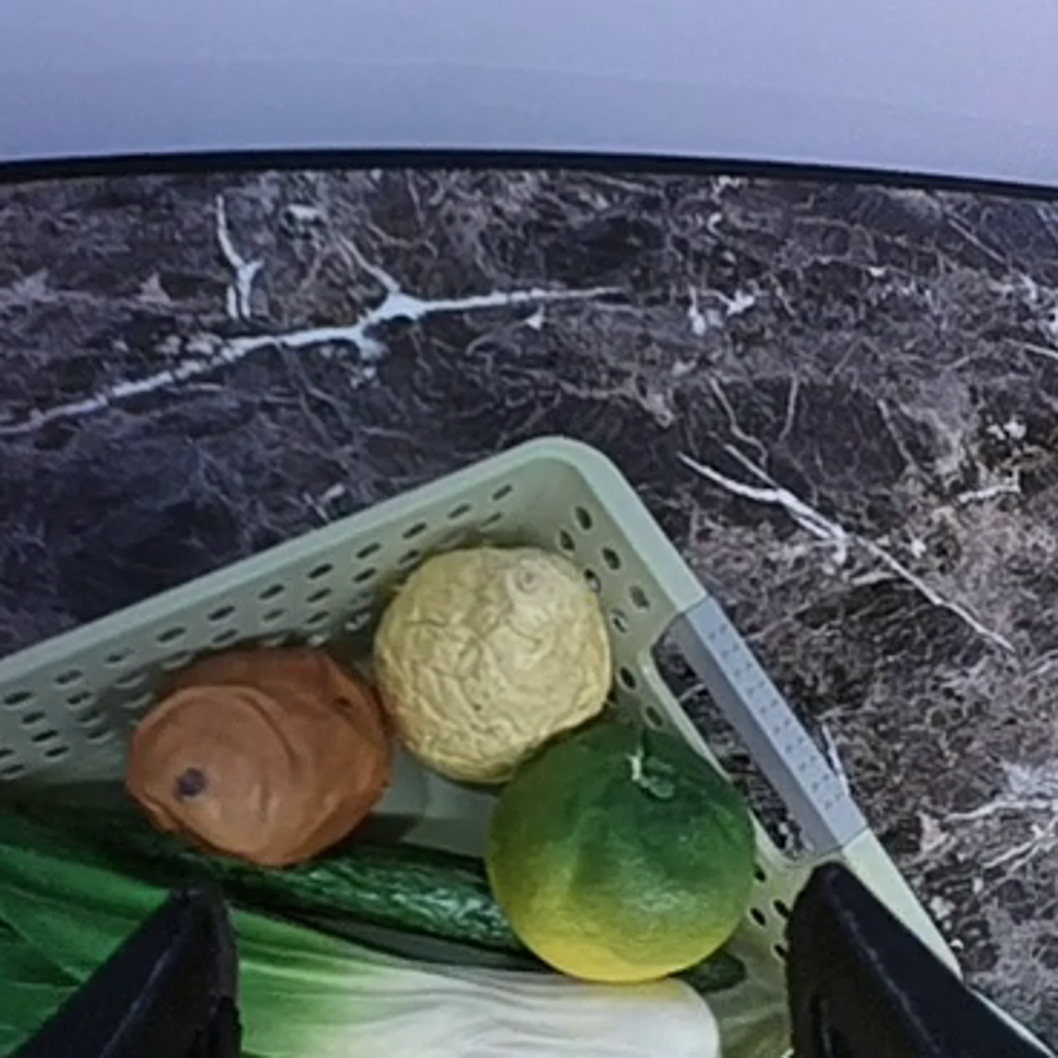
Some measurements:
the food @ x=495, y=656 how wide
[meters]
about 0.066 meters
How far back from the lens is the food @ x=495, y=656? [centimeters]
about 25.2 centimeters
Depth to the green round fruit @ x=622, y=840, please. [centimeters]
about 22.5 centimeters
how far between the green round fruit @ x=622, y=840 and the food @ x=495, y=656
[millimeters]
about 58 millimeters
